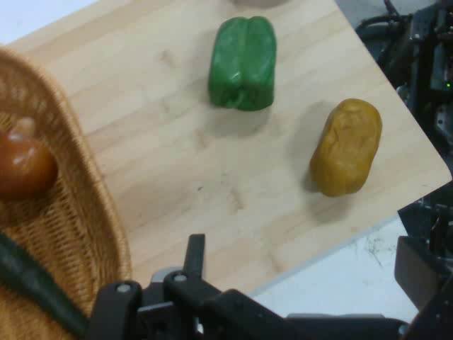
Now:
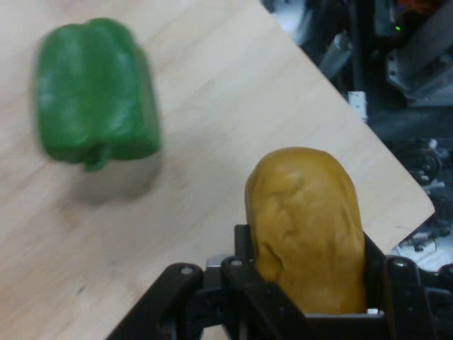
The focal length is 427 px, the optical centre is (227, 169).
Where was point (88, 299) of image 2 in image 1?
[204, 195]
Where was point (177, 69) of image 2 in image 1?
[289, 60]
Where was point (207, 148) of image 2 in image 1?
[300, 114]
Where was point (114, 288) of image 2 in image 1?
[222, 191]
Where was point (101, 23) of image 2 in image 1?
[259, 18]
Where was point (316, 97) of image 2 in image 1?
[380, 94]
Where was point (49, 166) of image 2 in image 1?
[197, 106]
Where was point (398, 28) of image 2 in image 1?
[448, 85]
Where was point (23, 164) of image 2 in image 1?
[180, 102]
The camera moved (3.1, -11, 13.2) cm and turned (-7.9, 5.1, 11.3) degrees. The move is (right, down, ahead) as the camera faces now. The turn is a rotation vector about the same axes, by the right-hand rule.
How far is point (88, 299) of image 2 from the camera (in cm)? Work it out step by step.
In image 1: (204, 195)
Lens distortion: small
With the camera's turn undone = (204, 195) rotated by (7.9, -5.1, -11.3) degrees = (166, 144)
Shift in y = 144 - 299 = -155 px
Pixels from centre = 144 - 169 = -25 px
Depth = (focal length · move down - pixels from centre · move ahead) / shift = (427 · (-11) - (-25) · 13.2) / (-155) = (-4697 - (-330)) / (-155) = -4367 / (-155) = 28.2 cm
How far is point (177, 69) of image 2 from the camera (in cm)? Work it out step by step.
In image 1: (289, 60)
Lens distortion: small
With the camera's turn undone = (289, 60) rotated by (7.9, -5.1, -11.3) degrees = (223, -11)
Shift in y = -11 - 69 = -80 px
Pixels from centre = -11 - 169 = -180 px
Depth = (focal length · move down - pixels from centre · move ahead) / shift = (427 · (-11) - (-180) · 13.2) / (-80) = (-4697 - (-2376)) / (-80) = -2321 / (-80) = 29.0 cm
